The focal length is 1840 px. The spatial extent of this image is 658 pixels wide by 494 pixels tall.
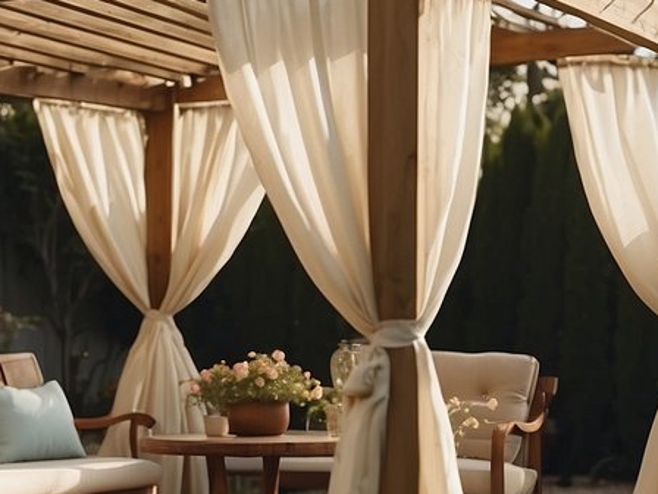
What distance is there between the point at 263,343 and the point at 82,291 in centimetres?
126

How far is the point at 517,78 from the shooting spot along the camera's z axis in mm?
17338

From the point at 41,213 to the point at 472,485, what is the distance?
5.36 m

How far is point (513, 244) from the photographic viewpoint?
12167 millimetres

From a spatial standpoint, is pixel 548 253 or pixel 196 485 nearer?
pixel 196 485

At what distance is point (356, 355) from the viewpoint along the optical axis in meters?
5.70

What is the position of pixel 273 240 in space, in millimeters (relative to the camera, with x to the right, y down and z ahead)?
(-371, -44, 12433)

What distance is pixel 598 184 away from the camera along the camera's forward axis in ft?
26.5

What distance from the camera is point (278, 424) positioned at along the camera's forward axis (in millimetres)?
7488

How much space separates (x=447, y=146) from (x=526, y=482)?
2378 mm

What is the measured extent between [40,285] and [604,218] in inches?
211

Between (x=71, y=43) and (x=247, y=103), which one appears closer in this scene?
(x=247, y=103)

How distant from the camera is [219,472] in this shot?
23.5ft

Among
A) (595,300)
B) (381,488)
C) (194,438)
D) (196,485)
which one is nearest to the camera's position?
(381,488)

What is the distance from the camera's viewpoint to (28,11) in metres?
7.47

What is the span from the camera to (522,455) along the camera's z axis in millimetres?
9259

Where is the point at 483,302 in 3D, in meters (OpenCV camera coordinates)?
(1.00, 0.36, 12.16)

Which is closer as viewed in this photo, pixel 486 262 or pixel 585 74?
pixel 585 74

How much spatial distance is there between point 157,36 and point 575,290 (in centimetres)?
448

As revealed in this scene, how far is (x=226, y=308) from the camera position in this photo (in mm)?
12536

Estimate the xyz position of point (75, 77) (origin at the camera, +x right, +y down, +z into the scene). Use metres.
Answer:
(-1.27, -0.86, 9.21)

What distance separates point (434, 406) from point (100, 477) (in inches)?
99.6

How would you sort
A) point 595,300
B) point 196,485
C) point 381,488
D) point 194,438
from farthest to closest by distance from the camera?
point 595,300 > point 196,485 > point 194,438 > point 381,488
